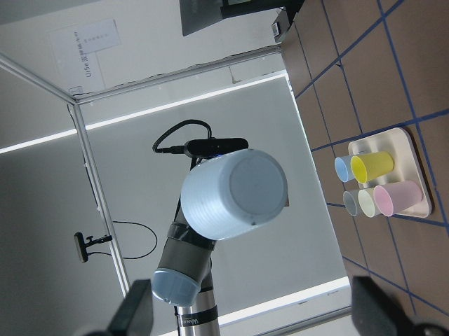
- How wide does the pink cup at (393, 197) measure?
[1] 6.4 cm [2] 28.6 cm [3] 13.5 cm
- [1]
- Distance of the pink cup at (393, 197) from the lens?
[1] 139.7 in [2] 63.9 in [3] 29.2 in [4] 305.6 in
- [3]
